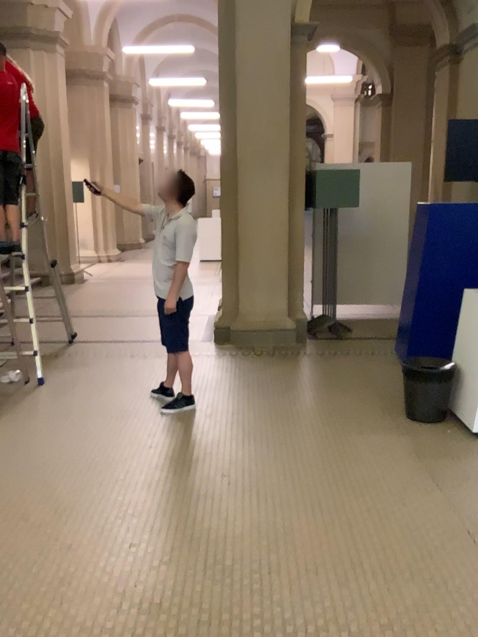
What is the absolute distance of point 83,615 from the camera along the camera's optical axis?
2.59 metres

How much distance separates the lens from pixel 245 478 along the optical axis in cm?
386

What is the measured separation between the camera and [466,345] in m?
4.77

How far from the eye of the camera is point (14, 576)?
9.39 feet

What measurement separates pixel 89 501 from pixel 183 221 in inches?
82.7

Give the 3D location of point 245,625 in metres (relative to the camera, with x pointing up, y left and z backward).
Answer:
(-1.13, -0.02, -2.52)

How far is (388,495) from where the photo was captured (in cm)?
360

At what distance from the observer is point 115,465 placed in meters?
4.06

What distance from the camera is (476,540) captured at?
3.11m

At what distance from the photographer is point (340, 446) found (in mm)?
4330

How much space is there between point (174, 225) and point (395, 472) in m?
2.23

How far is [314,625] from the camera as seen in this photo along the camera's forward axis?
2.50m

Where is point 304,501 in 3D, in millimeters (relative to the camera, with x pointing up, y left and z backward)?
(-946, -337, -3550)

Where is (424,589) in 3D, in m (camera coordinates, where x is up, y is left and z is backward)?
(-1.08, -0.74, -2.72)
